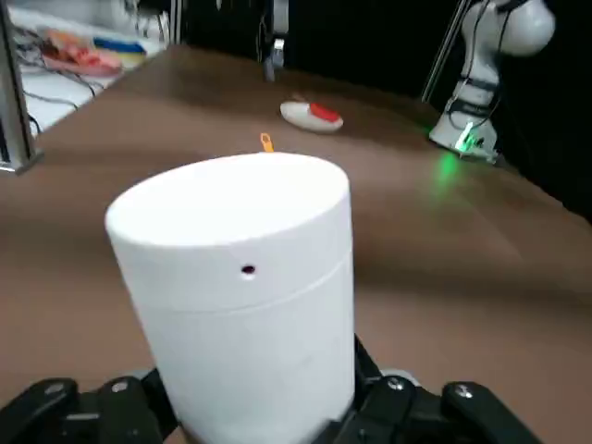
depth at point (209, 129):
0.802 meters
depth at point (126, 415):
0.086 meters
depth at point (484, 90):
0.997 meters
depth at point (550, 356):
0.448 meters
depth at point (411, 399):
0.100 meters
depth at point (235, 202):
0.081 meters
